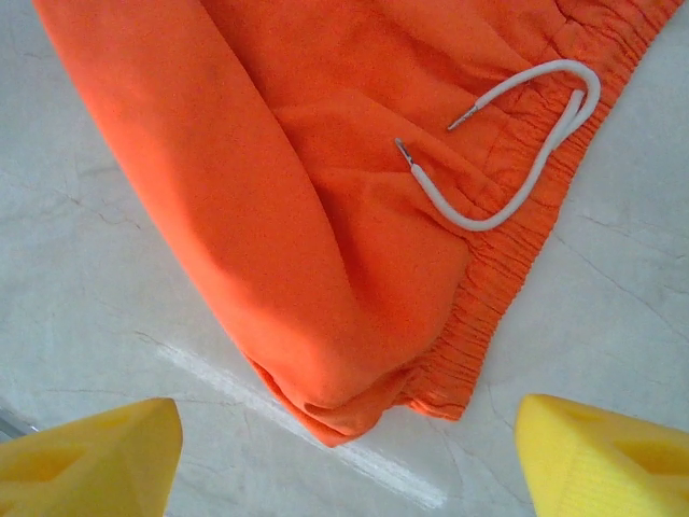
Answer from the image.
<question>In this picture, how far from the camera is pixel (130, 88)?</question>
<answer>~7.9 inches.</answer>
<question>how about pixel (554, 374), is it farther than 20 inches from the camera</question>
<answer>No.</answer>
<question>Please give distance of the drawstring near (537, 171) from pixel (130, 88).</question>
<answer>~8.0 inches.</answer>
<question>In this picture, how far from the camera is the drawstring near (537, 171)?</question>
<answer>~8.4 inches.</answer>
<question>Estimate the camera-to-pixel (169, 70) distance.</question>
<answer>~7.9 inches.</answer>
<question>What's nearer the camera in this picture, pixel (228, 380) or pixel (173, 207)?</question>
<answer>Pixel (173, 207).</answer>
